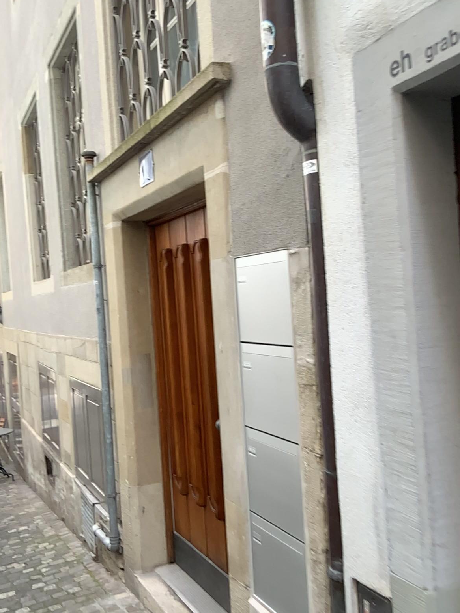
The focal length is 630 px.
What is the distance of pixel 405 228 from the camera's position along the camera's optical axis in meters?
1.50

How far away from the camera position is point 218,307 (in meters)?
2.48

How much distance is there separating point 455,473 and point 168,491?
2658mm

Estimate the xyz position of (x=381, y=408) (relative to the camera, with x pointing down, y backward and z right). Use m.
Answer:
(0.26, -1.60, 0.39)

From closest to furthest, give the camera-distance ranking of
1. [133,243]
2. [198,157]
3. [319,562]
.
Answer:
1. [319,562]
2. [198,157]
3. [133,243]

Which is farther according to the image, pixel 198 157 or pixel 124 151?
pixel 124 151

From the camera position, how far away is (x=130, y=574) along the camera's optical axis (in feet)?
13.4

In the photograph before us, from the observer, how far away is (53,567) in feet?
14.9

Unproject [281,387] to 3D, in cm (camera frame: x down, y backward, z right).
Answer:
(27, -212, 17)

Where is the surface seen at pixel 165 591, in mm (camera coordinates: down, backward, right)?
(1592, -3540, -358)

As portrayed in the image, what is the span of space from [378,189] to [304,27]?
58 centimetres

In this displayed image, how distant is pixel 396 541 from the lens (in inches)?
62.3

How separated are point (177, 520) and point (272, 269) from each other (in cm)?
227

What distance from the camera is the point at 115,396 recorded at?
3.89 meters

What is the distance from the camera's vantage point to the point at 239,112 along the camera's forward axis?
89.4 inches

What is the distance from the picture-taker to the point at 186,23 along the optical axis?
2.82 metres

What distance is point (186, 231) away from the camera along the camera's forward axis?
335cm

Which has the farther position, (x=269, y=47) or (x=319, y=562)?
(x=319, y=562)

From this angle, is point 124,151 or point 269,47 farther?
point 124,151

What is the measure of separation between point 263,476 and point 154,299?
1.74 m

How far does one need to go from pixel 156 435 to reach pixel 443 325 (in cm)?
268

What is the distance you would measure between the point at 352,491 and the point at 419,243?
705mm

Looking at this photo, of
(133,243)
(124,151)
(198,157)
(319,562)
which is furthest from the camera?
(133,243)
